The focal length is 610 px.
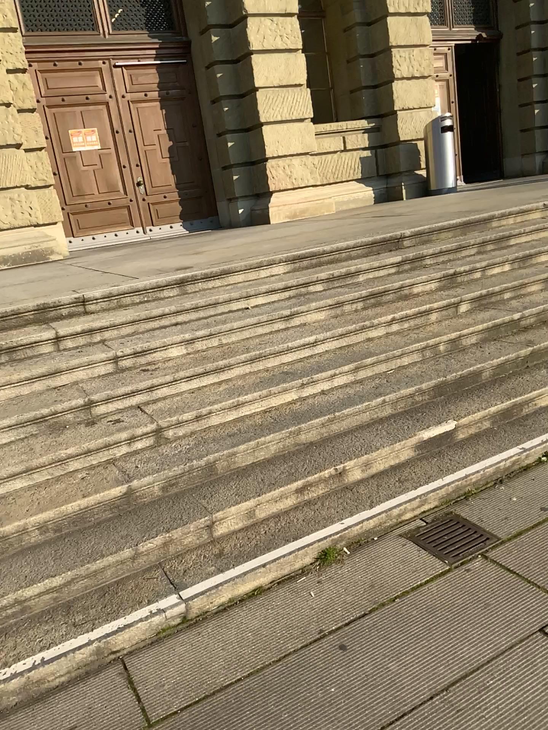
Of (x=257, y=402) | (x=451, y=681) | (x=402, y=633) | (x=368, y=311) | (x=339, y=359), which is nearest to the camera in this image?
(x=451, y=681)

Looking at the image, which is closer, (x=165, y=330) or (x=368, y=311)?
(x=165, y=330)

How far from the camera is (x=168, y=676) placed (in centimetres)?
211

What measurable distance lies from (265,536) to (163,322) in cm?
177

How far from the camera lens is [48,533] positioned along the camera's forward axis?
264 centimetres

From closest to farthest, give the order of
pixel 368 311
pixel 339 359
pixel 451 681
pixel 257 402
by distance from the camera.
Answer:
pixel 451 681
pixel 257 402
pixel 339 359
pixel 368 311

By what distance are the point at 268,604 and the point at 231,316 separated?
2.13 metres

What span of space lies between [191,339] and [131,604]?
5.97 feet

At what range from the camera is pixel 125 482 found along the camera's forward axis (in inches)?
113

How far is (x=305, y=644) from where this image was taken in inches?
86.1

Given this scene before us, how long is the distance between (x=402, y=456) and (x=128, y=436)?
143 cm

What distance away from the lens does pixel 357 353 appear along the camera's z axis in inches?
154

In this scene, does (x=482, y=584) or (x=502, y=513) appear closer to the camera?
(x=482, y=584)

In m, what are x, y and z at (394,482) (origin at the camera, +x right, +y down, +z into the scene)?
(0.61, 0.63, 3.04)

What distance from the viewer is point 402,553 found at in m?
2.64

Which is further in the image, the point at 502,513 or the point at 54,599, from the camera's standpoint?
the point at 502,513

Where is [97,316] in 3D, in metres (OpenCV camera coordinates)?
(-1.17, -0.27, 4.02)

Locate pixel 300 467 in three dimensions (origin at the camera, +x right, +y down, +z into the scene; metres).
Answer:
(0.14, 0.56, 3.04)

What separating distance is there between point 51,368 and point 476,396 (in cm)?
249

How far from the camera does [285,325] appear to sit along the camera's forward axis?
4.08m

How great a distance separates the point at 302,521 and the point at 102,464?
1010 millimetres

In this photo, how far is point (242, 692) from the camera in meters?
1.99

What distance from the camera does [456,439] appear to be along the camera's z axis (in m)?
3.32
